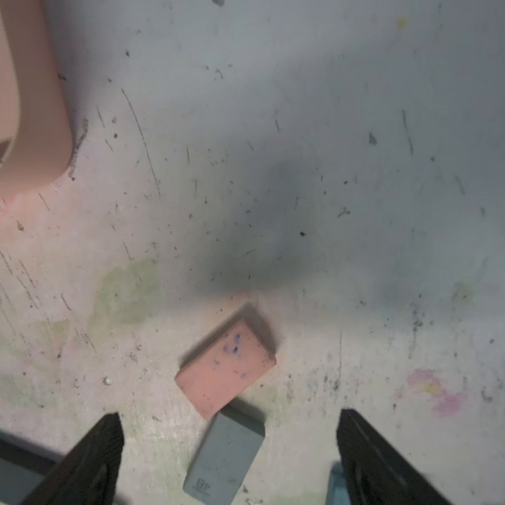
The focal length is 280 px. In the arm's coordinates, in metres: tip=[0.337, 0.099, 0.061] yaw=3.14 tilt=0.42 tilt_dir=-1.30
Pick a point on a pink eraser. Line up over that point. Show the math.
Pink eraser: at (226, 365)
Going straight down, the gripper lands at: (233, 370)
Error right in the image ~ -0.003 m
Error up in the image ~ 0.002 m
Image right, in the arm's axes = (cos(yaw), sin(yaw)) = (cos(3.14), sin(3.14)) = (-1.000, 0.002)
Image up, in the arm's axes = (-sin(yaw), cos(yaw)) = (-0.002, -1.000)
Move = error right * image right + error up * image up = -0.003 * (-1.000, 0.002) + 0.002 * (-0.002, -1.000) = (0.003, -0.002) m
Target = tip + move = (0.337, 0.099) + (0.003, -0.002) = (0.340, 0.097) m
Distance to move = sqrt(0.003**2 + (-0.002)**2) = 0.004 m
Lined up before moving (within 0.02 m)? 0.004 < 0.02, so yes
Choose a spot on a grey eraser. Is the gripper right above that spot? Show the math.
Grey eraser: at (224, 456)
Going straight down, the gripper lands at: (233, 370)
Error right in the image ~ -0.005 m
Error up in the image ~ -0.044 m
Image right, in the arm's axes = (cos(yaw), sin(yaw)) = (cos(3.14), sin(3.14)) = (-1.000, 0.002)
Image up, in the arm's axes = (-sin(yaw), cos(yaw)) = (-0.002, -1.000)
Move = error right * image right + error up * image up = -0.005 * (-1.000, 0.002) + (-0.044) * (-0.002, -1.000) = (0.005, 0.044) m
Target = tip + move = (0.337, 0.099) + (0.005, 0.044) = (0.342, 0.143) m
Distance to move = sqrt(0.005**2 + 0.044**2) = 0.044 m
Lined up (within 0.02 m)? 0.044 >= 0.02, so no
